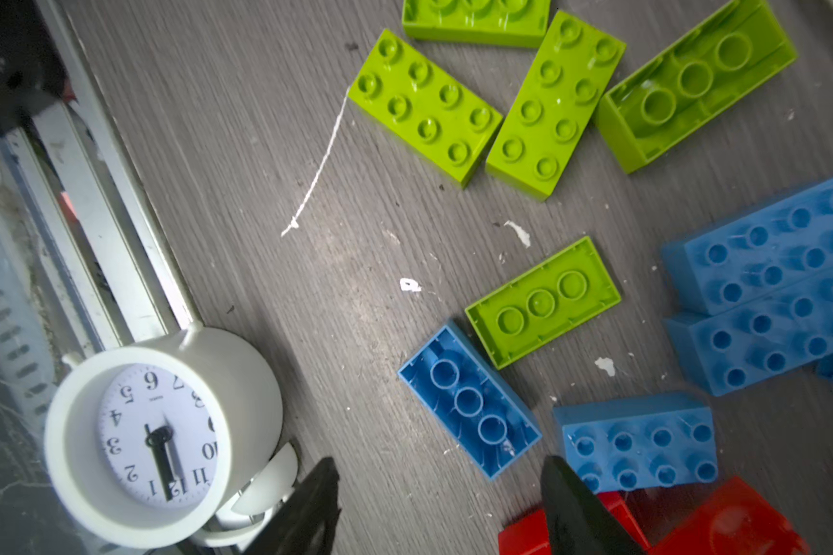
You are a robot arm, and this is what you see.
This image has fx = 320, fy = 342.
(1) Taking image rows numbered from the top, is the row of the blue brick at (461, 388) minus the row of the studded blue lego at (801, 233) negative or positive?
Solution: positive
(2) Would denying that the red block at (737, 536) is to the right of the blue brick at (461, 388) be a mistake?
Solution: yes
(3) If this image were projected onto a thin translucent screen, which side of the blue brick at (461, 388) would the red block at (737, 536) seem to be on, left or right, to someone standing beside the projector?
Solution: right
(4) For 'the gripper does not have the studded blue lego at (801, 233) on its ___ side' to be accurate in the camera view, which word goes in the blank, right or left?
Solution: left
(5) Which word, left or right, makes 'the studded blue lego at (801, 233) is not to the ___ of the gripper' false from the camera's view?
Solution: right
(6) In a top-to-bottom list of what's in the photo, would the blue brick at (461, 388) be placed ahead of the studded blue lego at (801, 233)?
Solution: no
